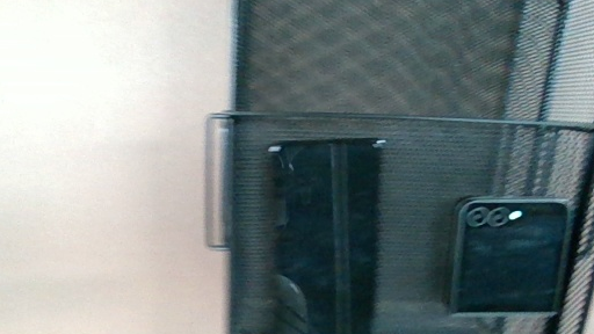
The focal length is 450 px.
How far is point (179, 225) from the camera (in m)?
0.441
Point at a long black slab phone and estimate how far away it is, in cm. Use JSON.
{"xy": [323, 247], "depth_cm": 30.3}
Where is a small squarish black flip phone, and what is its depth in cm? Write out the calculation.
Pixel: (508, 255)
Opposite edges: (455, 252), (566, 260)
Size in pixels = √((566 - 455)² + (260 - 252)²) = 111 px
True size ≈ 7.7 cm
Distance = focal length · true size / size in pixels = 450 · 7.7 / 111 = 31.2 cm
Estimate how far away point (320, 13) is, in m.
0.389
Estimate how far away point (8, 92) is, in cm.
40.7
